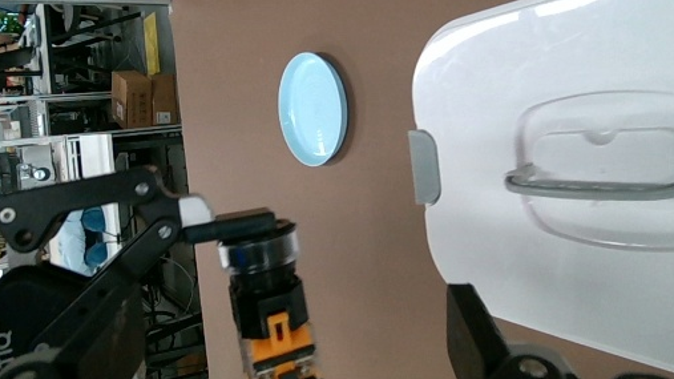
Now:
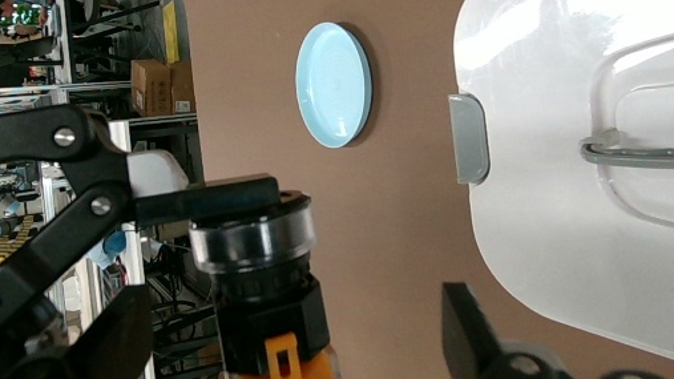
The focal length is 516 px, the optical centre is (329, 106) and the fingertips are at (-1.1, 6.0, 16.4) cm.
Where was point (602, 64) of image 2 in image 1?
[523, 113]
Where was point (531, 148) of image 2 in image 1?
[471, 177]
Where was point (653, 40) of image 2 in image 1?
[559, 97]
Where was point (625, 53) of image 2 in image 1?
[539, 106]
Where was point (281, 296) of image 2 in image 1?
[277, 289]
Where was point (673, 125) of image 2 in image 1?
[570, 163]
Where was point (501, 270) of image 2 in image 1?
[449, 275]
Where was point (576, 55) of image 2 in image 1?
[504, 105]
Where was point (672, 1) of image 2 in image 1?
[571, 69]
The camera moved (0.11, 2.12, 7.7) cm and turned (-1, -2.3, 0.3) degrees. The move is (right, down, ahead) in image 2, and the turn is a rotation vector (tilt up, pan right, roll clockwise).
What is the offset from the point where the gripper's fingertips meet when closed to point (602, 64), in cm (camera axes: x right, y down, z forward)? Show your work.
Same point in image 1: (523, 113)
Lens distortion: small
Without the rotation = (523, 113) rotated by (1, 2.3, -0.3) degrees = (547, 103)
Disparity in x = 547 - 602 = -55 px
Pixels from centre = 547 - 329 = 218 px
Depth = (focal length * move right - pixels from centre * move ahead) / disparity = (516 * 0.11 - 218 * 7.7) / (-55) = (56.76 - 1678.6) / (-55) = -1621.84 / (-55) = 29.5 cm
Right of the camera ~ 15.8 cm
Down from the camera ~ -2.4 cm
Offset = (right, down, depth) - fingertips = (15.8, -2.4, 29.5) - (-1.1, 6.0, 16.4) = (16.9, -8.4, 13.1) cm
Between the fingers? no
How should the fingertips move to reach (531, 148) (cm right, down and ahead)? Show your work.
Same point in image 1: (471, 177)
Lens distortion: small
Without the rotation = (471, 177) rotated by (1, 2.3, -0.3) degrees = (494, 168)
Disparity in x = 494 - 531 = -37 px
Pixels from centre = 494 - 329 = 165 px
Depth = (focal length * move right - pixels from centre * move ahead) / disparity = (516 * 0.11 - 165 * 7.7) / (-37) = (56.76 - 1270.5) / (-37) = -1213.74 / (-37) = 32.8 cm
Right of the camera = (x - centre x) * depth / focal length = (531 - 329) * 32.8 / 516 = 12.8 cm
Down from the camera = (y - centre y) * depth / focal length = (148 - 106) * 32.8 / 516 = 2.7 cm
Offset = (right, down, depth) - fingertips = (12.8, 2.7, 32.8) - (-1.1, 6.0, 16.4) = (13.9, -3.3, 16.4) cm
Between the fingers? no
